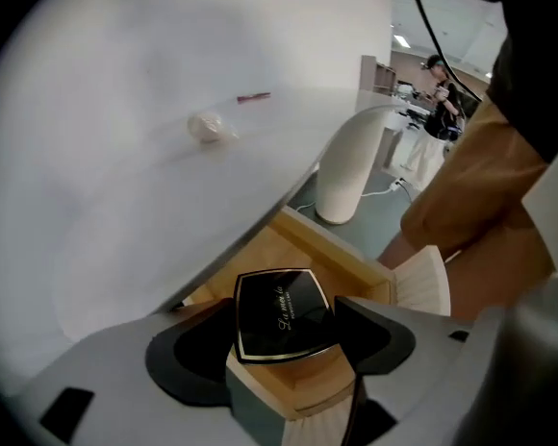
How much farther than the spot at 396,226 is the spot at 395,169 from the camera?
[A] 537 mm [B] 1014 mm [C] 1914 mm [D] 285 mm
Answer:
[A]
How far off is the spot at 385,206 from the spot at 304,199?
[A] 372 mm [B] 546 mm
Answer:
[B]
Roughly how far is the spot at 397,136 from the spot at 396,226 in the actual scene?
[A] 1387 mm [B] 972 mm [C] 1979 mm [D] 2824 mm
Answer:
[B]
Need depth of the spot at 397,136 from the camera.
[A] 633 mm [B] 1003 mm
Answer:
[B]
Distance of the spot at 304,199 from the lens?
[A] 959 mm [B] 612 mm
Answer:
[A]
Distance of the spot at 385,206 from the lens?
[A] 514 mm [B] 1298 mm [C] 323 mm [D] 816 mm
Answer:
[D]
